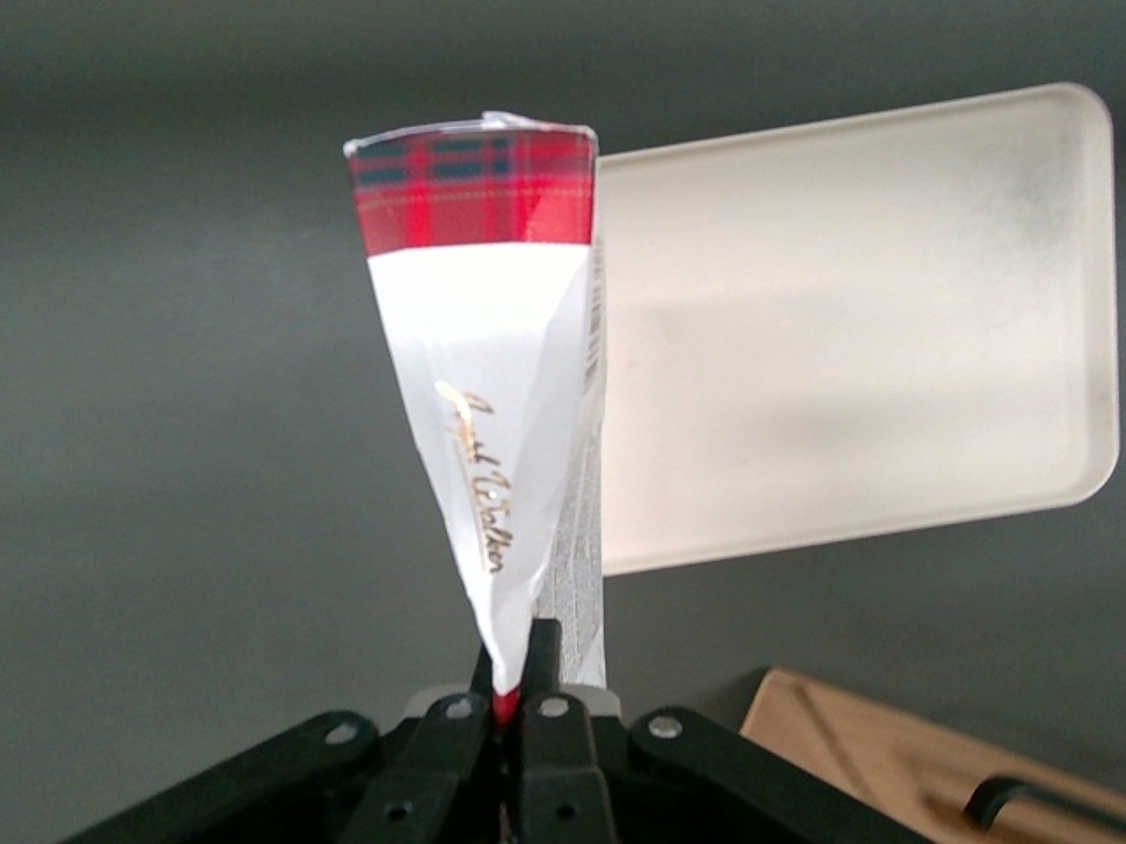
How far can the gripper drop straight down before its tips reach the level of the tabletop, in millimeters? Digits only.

297

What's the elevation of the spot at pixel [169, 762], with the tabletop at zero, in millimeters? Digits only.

0

